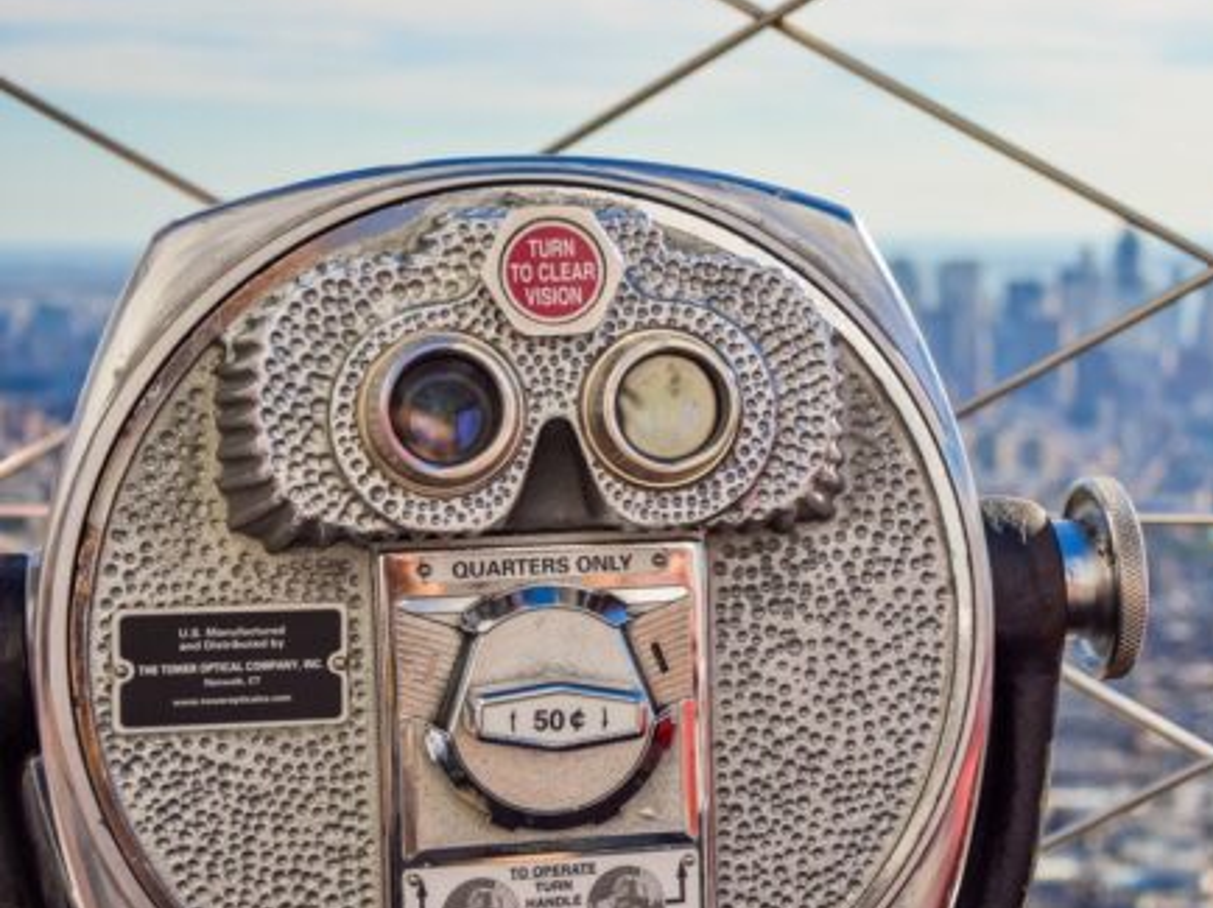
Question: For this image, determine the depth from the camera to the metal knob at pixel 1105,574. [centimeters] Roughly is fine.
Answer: 128 cm

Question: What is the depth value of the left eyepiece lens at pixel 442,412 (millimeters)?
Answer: 1202 mm

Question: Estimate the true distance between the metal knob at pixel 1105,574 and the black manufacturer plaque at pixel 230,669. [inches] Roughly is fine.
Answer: 11 in

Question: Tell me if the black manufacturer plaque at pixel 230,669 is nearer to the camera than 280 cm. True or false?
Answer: true

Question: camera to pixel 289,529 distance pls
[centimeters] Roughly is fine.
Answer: 119 cm

